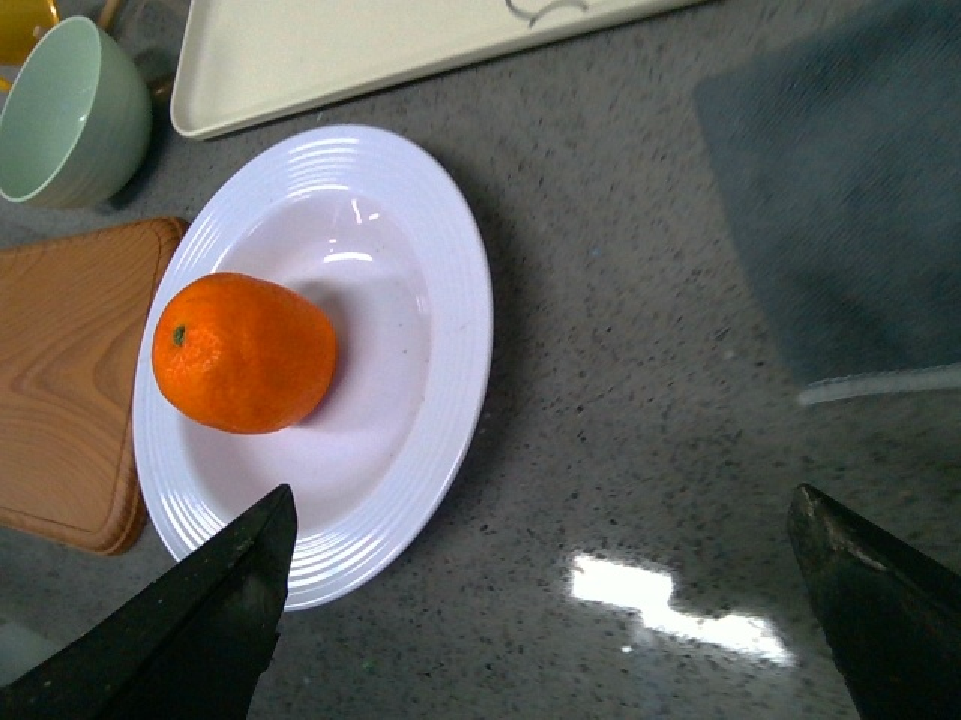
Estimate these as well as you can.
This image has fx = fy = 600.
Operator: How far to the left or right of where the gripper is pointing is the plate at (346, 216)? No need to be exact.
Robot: Left: 7 centimeters.
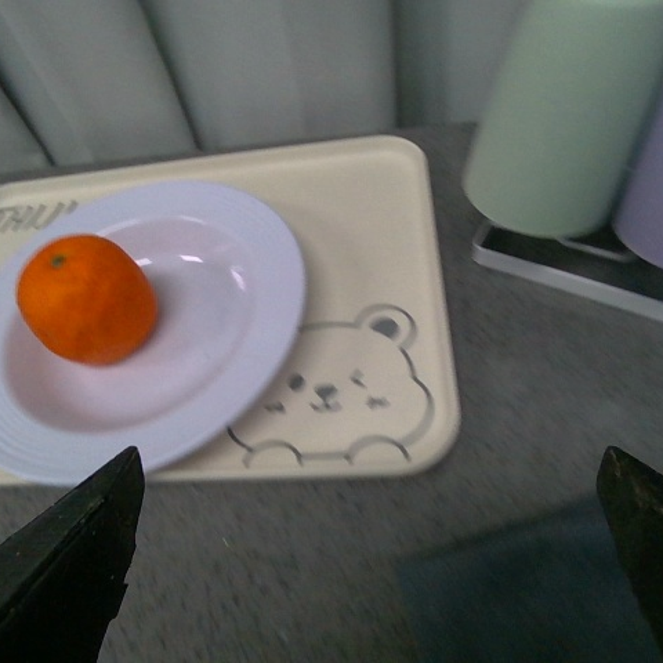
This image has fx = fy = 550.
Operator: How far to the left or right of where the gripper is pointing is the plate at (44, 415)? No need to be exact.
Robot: Left: 16 centimeters.
